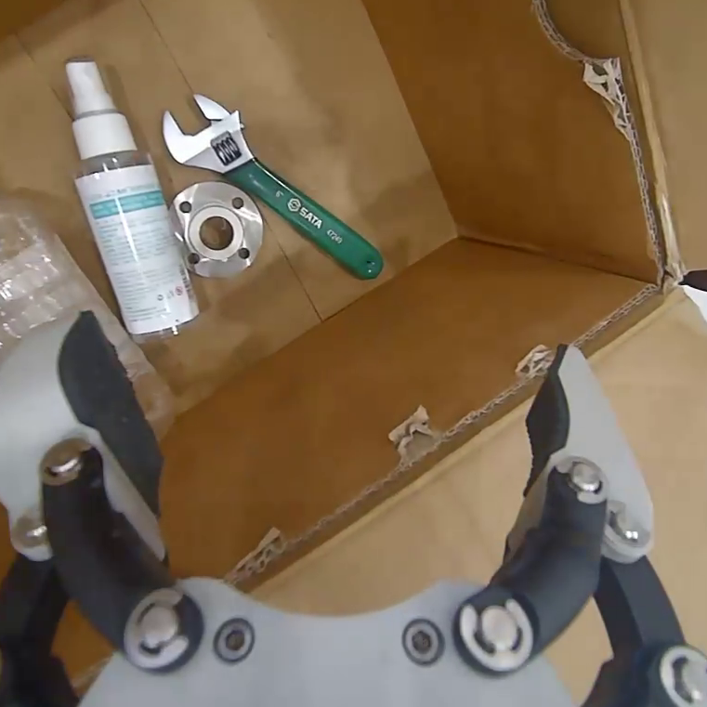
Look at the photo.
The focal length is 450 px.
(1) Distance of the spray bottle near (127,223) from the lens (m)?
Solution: Maybe 0.220 metres.
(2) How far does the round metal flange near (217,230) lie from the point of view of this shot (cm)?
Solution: Around 26.5 centimetres.
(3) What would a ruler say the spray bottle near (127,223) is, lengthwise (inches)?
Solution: About 5.7 inches.
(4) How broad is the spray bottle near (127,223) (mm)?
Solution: It's about 41 millimetres across.
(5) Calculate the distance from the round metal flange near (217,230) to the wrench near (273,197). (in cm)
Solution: Around 3.9 centimetres, point to point.
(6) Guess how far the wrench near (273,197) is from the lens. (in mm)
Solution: Estimated at 260 millimetres.
